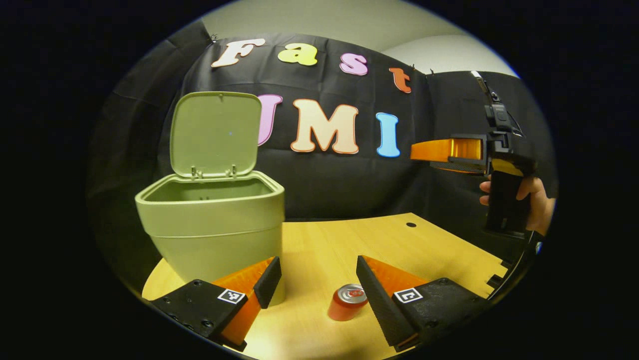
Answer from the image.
(1) Camera distance of the sage-green plastic bin at (212, 220)?
Solution: roughly 5.6 inches
(2) Which of the surface at (226, 251) and the pale wooden tabletop at (350, 244) is at the greater distance from the camera?
Solution: the pale wooden tabletop at (350, 244)
(3) Q: distance between the pale wooden tabletop at (350, 244) and the sage-green plastic bin at (212, 220)?
Solution: roughly 17.6 inches
